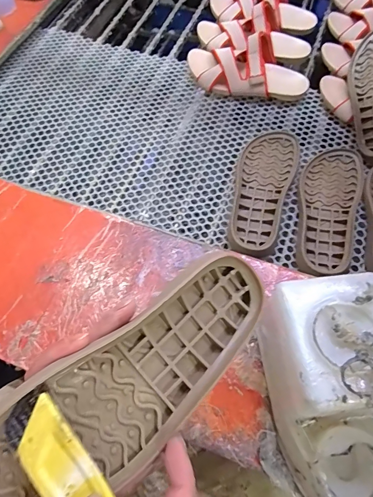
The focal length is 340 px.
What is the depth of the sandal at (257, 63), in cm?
65.1
